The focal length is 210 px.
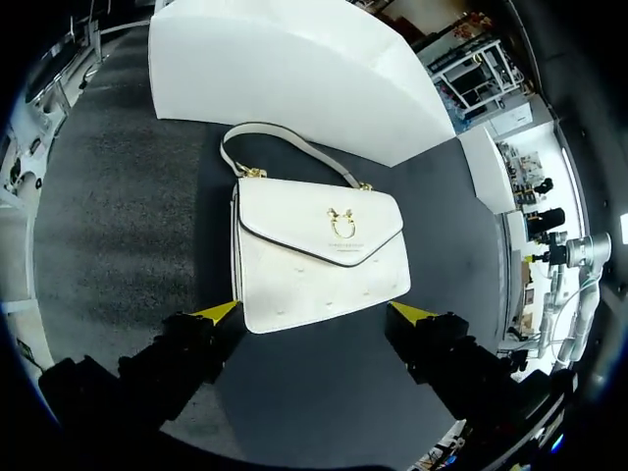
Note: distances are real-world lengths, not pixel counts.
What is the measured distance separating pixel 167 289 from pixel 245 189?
12.9cm

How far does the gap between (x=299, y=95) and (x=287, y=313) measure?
20.2 cm

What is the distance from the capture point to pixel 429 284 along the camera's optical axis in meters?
0.36

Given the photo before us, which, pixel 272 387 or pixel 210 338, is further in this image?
pixel 272 387

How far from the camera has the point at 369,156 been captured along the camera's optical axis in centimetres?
30.5

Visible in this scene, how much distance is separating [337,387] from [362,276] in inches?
6.96

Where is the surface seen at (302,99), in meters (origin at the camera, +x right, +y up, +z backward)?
(-0.011, 0.136, -0.180)

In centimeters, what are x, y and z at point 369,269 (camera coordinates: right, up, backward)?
(5.7, -3.7, -20.7)

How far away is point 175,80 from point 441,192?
55.8 cm

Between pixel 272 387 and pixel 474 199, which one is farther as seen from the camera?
pixel 474 199

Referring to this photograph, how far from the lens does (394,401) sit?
280 mm

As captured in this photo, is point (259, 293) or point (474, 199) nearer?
point (259, 293)

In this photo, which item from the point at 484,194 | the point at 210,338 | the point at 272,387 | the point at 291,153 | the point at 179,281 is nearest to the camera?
the point at 210,338

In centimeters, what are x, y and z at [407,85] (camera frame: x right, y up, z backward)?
(10.8, 17.0, -17.6)

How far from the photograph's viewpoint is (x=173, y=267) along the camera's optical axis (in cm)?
17.1

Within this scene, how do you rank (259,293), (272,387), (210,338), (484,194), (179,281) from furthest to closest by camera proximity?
(484,194), (272,387), (179,281), (259,293), (210,338)

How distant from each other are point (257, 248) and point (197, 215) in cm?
8.9

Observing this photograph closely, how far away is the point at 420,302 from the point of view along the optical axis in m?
0.34

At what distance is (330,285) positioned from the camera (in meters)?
0.18

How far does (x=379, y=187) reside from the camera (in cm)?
32.3

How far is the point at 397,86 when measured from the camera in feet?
0.52

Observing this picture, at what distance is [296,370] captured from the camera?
0.699 feet

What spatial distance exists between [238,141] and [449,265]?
1.624 ft
